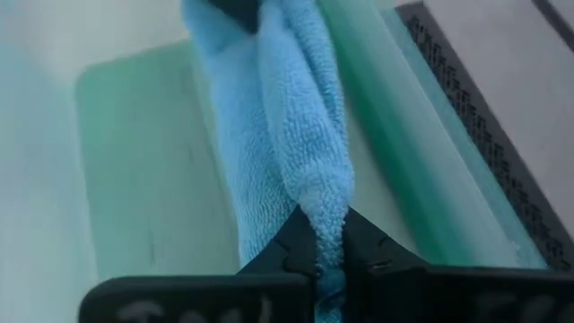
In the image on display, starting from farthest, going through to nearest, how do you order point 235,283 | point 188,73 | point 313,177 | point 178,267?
point 188,73, point 178,267, point 313,177, point 235,283

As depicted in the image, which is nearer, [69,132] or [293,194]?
[293,194]

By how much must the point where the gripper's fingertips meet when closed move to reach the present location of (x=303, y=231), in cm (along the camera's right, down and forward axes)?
(-0.6, 0.0, -3.0)

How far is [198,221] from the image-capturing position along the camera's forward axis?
6.12 inches

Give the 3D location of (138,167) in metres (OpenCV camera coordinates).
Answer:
(-0.084, 0.002, 0.164)

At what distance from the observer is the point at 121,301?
35 mm

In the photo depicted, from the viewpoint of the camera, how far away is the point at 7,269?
0.146 m

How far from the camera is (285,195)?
109 millimetres

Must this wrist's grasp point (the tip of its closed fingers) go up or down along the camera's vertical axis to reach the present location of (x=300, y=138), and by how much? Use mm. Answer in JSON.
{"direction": "up", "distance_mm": 27}

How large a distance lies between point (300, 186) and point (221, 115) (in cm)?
5.6

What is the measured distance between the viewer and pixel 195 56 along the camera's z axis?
0.187m

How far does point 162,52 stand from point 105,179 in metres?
0.088

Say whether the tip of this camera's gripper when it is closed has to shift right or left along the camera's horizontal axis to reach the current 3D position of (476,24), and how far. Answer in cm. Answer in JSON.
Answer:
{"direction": "right", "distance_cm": 12.8}

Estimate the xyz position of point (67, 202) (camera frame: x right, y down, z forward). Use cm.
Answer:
(-12.0, 2.1, 15.7)

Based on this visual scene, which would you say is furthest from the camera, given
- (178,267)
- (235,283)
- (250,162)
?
(178,267)

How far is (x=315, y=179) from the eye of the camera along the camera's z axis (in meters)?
0.096

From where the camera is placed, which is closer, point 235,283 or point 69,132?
point 235,283

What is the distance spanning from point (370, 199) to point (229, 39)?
0.368 feet

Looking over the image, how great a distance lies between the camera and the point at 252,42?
5.24 inches

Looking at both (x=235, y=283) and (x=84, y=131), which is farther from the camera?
(x=84, y=131)

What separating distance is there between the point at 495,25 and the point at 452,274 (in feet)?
0.818

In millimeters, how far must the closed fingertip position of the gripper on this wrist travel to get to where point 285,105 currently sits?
42

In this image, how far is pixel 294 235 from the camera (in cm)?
7.6

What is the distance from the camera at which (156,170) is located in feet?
0.535

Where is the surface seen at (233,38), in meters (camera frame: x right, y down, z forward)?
(-0.026, -0.059, 0.136)

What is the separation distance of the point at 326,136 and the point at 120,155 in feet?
0.412

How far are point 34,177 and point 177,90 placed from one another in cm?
9.2
